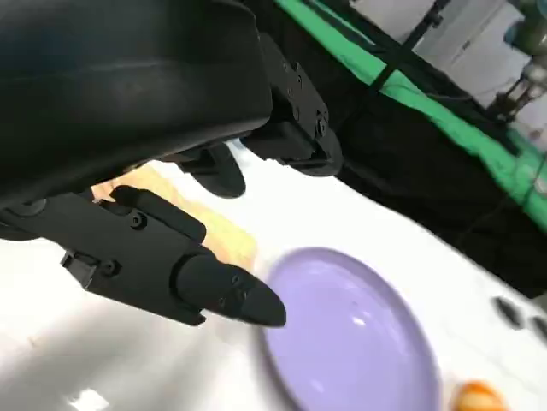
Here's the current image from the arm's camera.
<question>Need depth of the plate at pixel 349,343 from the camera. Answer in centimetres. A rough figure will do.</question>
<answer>I'd say 33 centimetres.</answer>
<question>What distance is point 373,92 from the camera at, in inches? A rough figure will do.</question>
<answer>The camera is 31 inches from point 373,92.</answer>
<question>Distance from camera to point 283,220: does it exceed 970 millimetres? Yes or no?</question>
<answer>no</answer>
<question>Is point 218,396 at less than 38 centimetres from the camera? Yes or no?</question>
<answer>yes</answer>
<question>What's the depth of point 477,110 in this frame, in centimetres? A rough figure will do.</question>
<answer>105 centimetres from the camera.</answer>
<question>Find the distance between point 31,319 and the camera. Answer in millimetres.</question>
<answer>Approximately 218 millimetres.</answer>
